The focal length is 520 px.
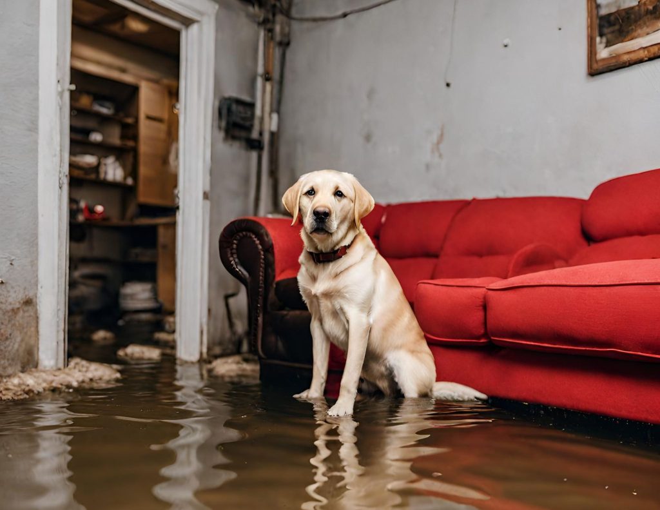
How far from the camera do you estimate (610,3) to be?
2.57 m

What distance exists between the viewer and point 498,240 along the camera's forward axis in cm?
253

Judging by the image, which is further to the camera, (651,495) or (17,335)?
(17,335)

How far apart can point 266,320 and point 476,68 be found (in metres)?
1.98

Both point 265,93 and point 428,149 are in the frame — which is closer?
point 428,149

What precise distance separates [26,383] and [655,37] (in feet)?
10.7

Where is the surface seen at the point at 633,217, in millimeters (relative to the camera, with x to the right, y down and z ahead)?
(1254, -155, 2148)

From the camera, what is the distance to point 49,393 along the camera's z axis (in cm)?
217

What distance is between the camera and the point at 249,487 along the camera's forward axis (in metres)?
1.08

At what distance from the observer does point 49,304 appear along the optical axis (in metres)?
2.58

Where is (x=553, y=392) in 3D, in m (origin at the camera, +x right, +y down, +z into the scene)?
(0.72, 0.44, 1.66)

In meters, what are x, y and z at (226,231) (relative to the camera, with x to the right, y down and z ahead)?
(-0.50, -0.12, 2.53)

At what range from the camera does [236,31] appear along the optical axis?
3.72 m

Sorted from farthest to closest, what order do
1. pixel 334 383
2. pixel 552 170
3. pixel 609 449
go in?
pixel 552 170 → pixel 334 383 → pixel 609 449

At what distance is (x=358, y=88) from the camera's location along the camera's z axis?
3.73 meters

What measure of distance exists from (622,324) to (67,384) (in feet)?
7.26

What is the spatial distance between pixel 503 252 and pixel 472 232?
197 millimetres

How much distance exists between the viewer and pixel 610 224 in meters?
2.23

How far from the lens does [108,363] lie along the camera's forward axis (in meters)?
2.97

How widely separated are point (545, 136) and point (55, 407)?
267 cm

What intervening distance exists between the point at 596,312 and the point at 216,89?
116 inches

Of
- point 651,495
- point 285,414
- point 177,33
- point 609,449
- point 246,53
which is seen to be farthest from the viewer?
point 177,33

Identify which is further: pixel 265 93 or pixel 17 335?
pixel 265 93
